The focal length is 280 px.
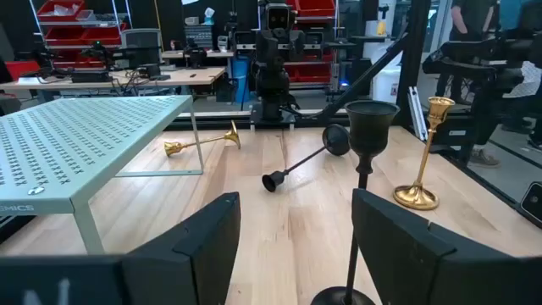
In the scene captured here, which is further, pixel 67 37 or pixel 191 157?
pixel 67 37

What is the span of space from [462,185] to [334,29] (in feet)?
12.816

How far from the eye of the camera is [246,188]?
0.472 metres

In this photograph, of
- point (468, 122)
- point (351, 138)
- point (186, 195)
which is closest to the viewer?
point (351, 138)

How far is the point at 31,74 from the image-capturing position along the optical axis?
2.136 m

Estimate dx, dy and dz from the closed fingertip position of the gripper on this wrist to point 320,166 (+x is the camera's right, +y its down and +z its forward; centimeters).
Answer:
(8.3, 0.3, 43.1)

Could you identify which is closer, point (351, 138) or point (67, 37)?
point (351, 138)

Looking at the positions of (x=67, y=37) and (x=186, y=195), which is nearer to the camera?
(x=186, y=195)

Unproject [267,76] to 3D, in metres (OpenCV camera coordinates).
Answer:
(-0.015, -0.196, 0.686)

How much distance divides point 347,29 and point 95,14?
12.030 ft

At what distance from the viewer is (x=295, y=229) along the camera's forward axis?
0.372 metres

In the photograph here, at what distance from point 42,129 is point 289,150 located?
1.397ft

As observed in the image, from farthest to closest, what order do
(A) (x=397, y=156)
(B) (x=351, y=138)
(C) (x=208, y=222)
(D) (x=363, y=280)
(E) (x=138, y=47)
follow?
(E) (x=138, y=47)
(A) (x=397, y=156)
(D) (x=363, y=280)
(B) (x=351, y=138)
(C) (x=208, y=222)

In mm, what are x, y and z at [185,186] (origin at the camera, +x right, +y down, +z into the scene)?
(-154, 55, 479)

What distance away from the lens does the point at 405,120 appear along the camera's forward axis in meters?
0.736

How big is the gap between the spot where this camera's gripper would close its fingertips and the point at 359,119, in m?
0.076

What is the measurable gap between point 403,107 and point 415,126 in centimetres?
7.2

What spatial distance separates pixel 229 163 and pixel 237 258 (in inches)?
10.28

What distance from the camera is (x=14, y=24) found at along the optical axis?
3.865 m

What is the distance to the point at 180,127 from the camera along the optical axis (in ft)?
2.505

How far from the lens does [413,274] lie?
2.67 inches

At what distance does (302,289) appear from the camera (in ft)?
0.939

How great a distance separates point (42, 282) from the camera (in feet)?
0.118

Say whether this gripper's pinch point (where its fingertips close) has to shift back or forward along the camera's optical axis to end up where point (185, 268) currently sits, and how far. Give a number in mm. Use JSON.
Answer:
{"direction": "back", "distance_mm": 54}

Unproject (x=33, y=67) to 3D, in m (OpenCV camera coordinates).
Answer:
(-1.983, -0.727, 2.247)

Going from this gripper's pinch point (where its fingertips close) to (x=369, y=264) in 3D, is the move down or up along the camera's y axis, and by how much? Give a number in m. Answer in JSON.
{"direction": "down", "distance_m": 0.018}

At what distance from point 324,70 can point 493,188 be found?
399.2 cm
